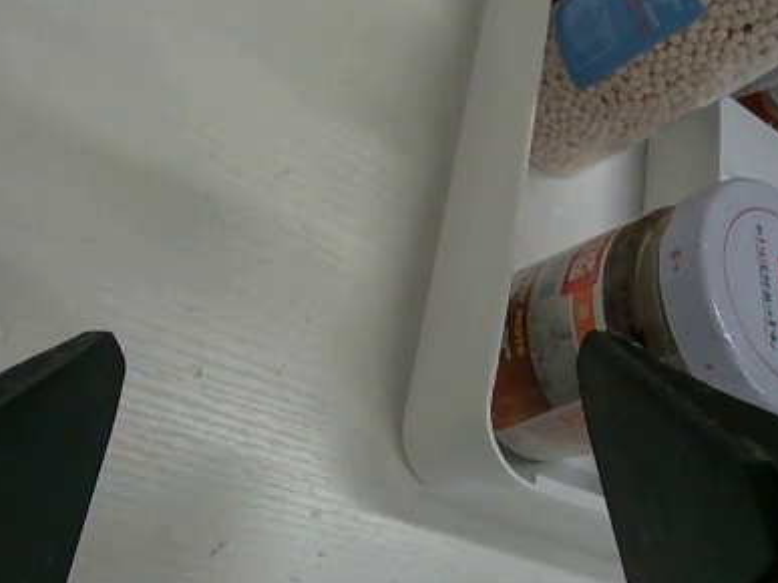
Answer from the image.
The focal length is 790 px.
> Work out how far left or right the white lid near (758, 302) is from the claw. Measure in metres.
I need to move sideways to line up with the white lid near (758, 302), and the move is 0.095 meters to the right.
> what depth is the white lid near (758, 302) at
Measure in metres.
The distance from the camera to the white lid near (758, 302) comes out to 0.182 meters.
